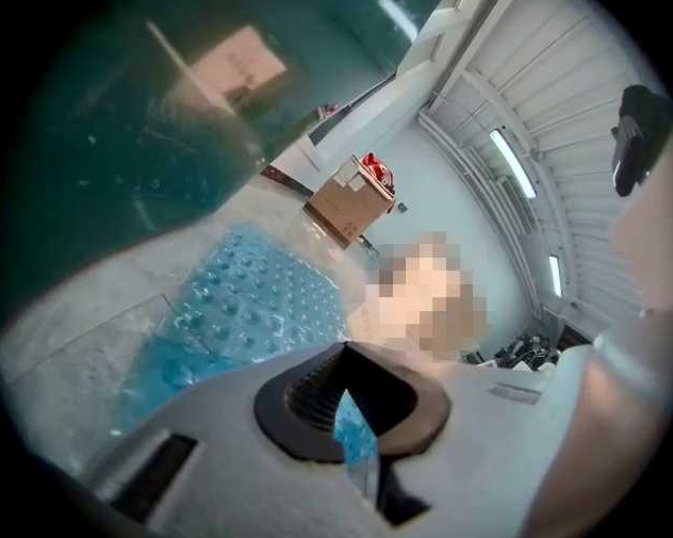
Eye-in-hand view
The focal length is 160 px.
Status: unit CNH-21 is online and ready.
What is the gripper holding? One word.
Nothing
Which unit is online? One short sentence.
The unit online is CNH-21.
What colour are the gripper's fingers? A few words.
They are black
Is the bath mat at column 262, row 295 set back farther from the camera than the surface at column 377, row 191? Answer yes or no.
No.
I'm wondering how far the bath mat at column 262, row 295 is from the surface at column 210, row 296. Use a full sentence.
The direct distance between the surface at column 210, row 296 and the bath mat at column 262, row 295 works out to 10.2 cm.
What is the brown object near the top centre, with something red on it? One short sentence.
It is a cardboard box.
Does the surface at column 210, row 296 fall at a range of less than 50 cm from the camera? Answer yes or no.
Yes.
